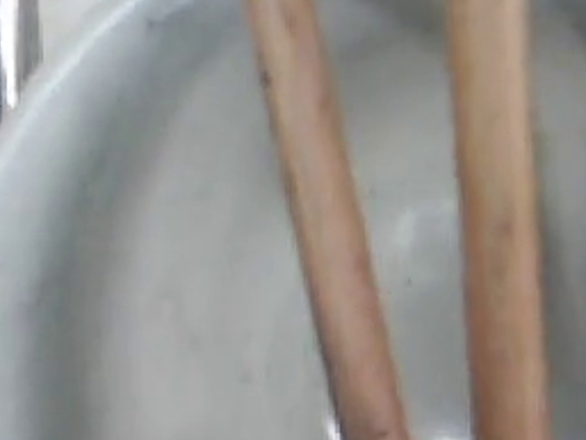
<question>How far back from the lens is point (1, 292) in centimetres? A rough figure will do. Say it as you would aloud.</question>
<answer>Thirteen centimetres.</answer>
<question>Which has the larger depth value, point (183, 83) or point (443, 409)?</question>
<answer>Point (443, 409).</answer>
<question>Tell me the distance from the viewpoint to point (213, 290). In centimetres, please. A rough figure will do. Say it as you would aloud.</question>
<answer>Fifteen centimetres.</answer>
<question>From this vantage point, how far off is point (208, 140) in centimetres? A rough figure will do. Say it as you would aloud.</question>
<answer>Fourteen centimetres.</answer>
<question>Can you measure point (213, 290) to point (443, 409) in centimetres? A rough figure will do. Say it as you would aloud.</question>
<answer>Four centimetres.</answer>
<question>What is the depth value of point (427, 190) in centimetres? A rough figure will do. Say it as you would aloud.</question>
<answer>Sixteen centimetres.</answer>
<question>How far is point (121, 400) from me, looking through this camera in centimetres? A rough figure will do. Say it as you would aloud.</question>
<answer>Fifteen centimetres.</answer>
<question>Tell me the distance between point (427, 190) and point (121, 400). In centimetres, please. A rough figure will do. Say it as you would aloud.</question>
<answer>Five centimetres.</answer>
